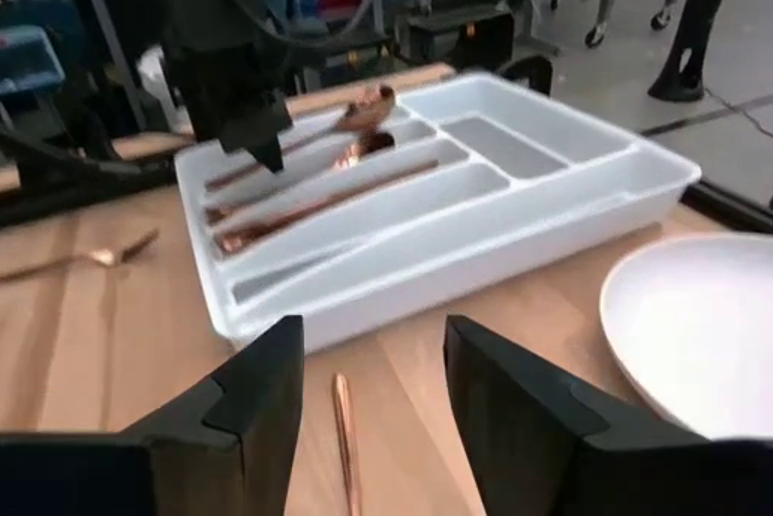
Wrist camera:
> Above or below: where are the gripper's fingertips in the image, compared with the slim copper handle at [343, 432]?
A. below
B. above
B.
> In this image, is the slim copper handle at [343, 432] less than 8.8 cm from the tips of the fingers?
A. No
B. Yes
A.
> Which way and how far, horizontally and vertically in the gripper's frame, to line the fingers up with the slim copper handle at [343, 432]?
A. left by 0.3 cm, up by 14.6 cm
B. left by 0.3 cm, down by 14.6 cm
B.
